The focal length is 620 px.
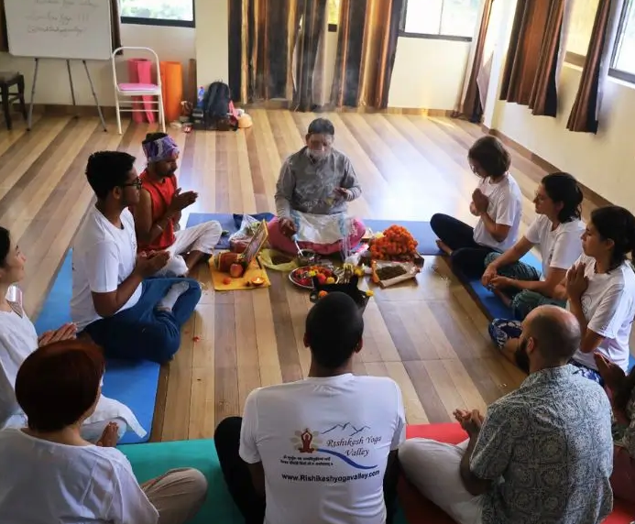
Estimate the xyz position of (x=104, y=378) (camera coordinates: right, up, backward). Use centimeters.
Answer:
(-87, -48, -255)

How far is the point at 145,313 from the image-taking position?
8.82ft

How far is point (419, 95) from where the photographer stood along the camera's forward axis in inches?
305

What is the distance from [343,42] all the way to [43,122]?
342cm

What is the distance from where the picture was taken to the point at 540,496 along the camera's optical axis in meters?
1.69

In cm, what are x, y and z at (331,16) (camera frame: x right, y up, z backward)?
(16, 288, -722)

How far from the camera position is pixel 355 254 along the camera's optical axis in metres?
3.80

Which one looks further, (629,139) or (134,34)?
(134,34)

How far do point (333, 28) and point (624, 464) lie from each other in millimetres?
6316

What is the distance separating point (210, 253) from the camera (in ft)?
12.1

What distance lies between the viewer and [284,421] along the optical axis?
1.51m

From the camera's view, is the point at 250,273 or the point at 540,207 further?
the point at 250,273

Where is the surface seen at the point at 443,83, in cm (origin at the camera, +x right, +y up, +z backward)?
(158, 224, -771)

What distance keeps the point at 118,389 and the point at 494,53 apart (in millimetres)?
5996

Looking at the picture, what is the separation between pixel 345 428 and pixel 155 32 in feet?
20.7

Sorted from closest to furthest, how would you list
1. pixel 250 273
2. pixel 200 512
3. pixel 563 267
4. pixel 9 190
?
pixel 200 512, pixel 563 267, pixel 250 273, pixel 9 190

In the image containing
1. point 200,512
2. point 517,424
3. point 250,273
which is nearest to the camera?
point 517,424

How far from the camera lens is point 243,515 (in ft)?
6.51

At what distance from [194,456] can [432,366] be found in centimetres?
119

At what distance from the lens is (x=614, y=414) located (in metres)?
2.15

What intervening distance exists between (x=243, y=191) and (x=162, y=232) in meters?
1.78

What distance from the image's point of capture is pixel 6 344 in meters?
1.82
